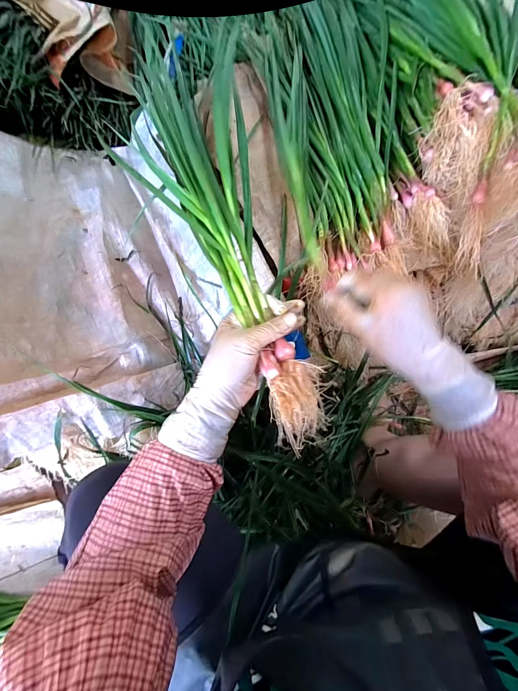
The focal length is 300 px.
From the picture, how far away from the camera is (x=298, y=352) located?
0.422 metres

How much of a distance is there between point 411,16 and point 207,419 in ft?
2.136

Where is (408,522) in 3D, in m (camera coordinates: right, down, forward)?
(0.339, 0.399, 0.677)

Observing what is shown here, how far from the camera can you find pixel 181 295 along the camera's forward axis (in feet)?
1.687

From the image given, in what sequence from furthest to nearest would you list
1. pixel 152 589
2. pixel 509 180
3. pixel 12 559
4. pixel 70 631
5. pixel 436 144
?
pixel 12 559 > pixel 436 144 > pixel 509 180 > pixel 152 589 > pixel 70 631

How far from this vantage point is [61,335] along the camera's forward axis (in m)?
0.453

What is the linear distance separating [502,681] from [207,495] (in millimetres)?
238

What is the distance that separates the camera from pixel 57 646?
20.3cm

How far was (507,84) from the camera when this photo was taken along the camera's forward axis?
0.361 meters

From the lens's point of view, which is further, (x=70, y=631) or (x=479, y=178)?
(x=479, y=178)

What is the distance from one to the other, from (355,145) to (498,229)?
0.235 m

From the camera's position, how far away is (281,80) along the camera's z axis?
0.484 m

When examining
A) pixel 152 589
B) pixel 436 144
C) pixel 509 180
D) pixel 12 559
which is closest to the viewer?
pixel 152 589

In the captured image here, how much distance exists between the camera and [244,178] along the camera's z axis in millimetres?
371

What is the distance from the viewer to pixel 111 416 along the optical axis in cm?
44.9

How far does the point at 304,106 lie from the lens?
1.551 feet

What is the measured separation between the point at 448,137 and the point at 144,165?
1.944ft

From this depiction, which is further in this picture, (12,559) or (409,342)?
(12,559)

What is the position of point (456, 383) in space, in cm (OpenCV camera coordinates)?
(18.1, 3.5, 27.5)

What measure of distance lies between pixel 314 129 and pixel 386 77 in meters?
0.149

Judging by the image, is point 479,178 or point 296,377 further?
point 479,178

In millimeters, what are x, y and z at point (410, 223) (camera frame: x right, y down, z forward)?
(233, -188, 462)

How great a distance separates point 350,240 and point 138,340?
35.6 centimetres
